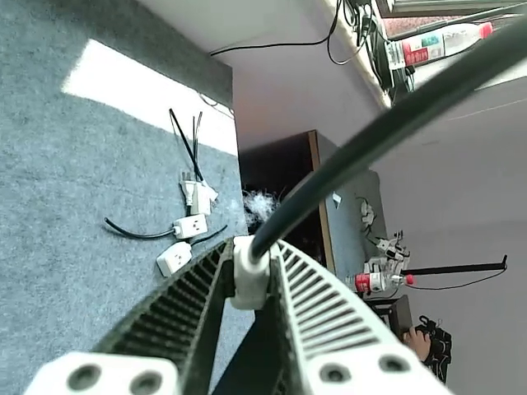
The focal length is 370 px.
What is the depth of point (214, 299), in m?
0.10
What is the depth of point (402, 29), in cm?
83.1
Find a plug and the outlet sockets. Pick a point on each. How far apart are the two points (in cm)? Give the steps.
Plug: pixel (248, 284), depth ≈ 12.4 cm
Outlet sockets: pixel (190, 226), depth ≈ 53.6 cm
Offset across the image ≈ 10.1 cm
Depth offset = 53.6 − 12.4 = 41.2 cm
Straight-line distance = √(offset across the image² + depth offset²) = √(10.1² + 41.2²) = 42.4 cm
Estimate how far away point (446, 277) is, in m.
1.63
